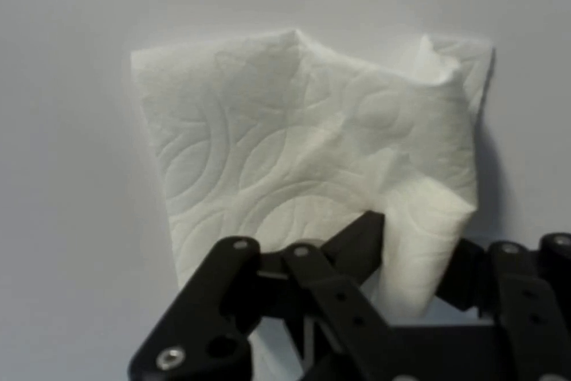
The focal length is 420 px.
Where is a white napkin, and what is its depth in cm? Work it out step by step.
Location: (303, 137)
Opposite edges: (155, 154), (475, 181)
Span in the image = sqrt((475 - 155)**2 + (181 - 154)**2) = 321 px
True span ~ 10.7 cm
Depth = focal length * true span / span in the image = 420 * 10.7 / 321 = 14.0 cm
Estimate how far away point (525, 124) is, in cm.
14.7
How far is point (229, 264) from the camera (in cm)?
11.5
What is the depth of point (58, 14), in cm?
12.9
